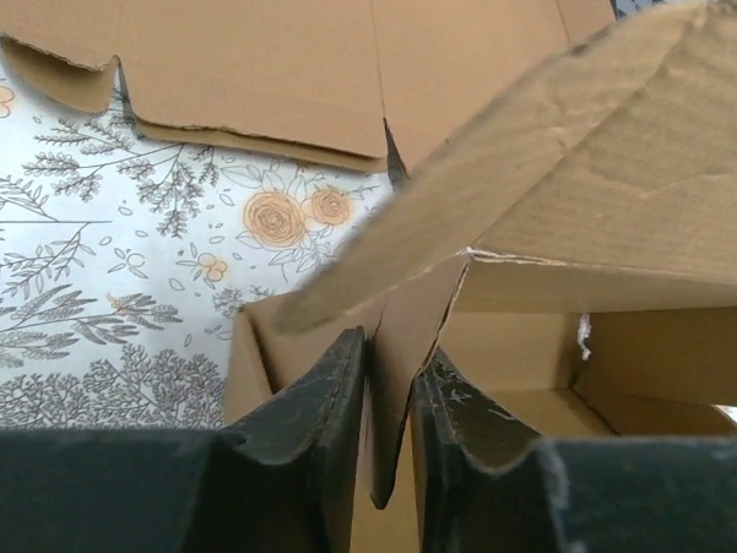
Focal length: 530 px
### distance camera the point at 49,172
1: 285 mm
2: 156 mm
1: 285 mm

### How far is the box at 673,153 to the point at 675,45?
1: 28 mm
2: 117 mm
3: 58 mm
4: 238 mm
1: 28 mm

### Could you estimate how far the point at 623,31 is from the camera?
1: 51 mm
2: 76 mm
2: 76 mm

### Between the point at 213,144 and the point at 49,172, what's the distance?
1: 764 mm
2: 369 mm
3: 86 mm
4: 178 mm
3: 86 mm

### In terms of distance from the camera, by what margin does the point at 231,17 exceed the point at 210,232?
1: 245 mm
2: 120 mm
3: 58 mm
3: 58 mm

